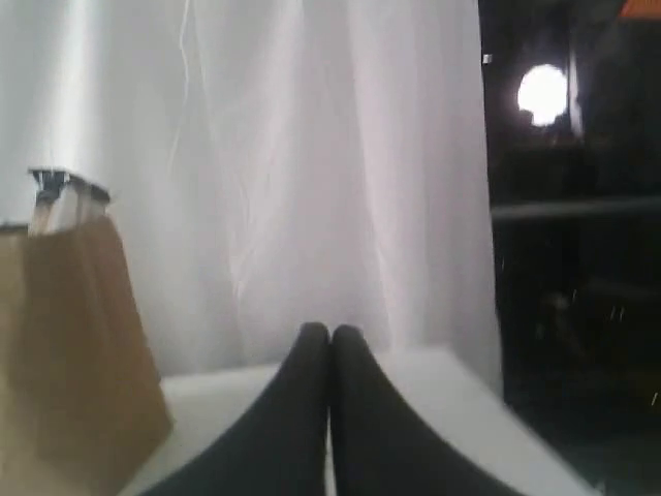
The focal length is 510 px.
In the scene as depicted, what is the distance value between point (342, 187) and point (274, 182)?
106mm

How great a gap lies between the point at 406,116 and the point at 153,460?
566 millimetres

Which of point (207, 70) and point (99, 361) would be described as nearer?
point (99, 361)

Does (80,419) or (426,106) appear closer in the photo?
(80,419)

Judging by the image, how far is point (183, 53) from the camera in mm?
757

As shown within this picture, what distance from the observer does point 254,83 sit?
766 mm

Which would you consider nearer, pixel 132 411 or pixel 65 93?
pixel 132 411

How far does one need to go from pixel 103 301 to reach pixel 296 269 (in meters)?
0.34

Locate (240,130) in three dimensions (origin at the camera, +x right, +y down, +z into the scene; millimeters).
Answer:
(-135, -145, 775)

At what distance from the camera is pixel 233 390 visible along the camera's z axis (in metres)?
0.73

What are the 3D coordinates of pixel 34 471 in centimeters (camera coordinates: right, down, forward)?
(-26.8, 22.3, 46.6)

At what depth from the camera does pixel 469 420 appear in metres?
0.59

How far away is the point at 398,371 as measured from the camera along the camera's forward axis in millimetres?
744

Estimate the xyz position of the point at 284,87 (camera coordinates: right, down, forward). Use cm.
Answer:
(-6.7, -20.9, 76.7)

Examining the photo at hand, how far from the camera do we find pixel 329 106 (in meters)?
0.77

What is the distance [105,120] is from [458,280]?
0.60 m

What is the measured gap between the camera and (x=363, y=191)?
794 millimetres

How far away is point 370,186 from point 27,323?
1.643ft

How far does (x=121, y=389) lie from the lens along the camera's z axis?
1.676 feet

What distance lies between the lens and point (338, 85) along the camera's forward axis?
76.8cm

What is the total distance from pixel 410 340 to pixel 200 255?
365 millimetres
